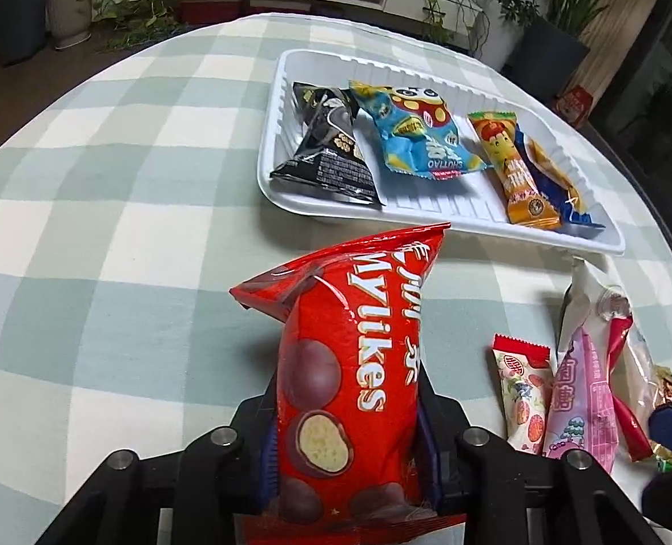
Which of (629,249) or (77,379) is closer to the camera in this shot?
(77,379)

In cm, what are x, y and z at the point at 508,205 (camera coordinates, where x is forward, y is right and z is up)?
(24.4, 13.1, 5.2)

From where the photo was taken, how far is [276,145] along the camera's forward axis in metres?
0.19

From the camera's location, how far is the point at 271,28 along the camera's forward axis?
1.221ft

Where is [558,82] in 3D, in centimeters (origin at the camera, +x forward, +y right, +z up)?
(179.3, 149.6, 131.8)

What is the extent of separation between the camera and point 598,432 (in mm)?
114

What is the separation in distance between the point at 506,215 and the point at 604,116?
10.058 ft

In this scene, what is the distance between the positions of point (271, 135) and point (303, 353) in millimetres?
142

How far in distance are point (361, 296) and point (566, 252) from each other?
0.23 meters

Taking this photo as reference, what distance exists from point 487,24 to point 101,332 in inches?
95.65

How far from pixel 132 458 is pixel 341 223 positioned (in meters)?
0.17

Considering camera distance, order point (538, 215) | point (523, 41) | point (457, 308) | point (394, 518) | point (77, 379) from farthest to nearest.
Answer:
point (523, 41), point (538, 215), point (457, 308), point (77, 379), point (394, 518)

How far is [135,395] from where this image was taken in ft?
0.42

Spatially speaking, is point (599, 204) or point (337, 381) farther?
point (599, 204)

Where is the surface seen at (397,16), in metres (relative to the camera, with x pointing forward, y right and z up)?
(1.687, 0.354, 1.548)

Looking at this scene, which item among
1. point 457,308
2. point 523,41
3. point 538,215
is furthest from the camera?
point 523,41

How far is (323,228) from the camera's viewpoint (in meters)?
0.20

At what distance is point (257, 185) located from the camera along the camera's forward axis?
0.689 ft

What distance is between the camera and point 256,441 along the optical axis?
78 mm

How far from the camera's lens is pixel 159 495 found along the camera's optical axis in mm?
62

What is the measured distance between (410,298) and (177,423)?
0.349 feet

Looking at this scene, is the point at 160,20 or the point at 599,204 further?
the point at 160,20

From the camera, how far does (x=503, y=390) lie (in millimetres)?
159
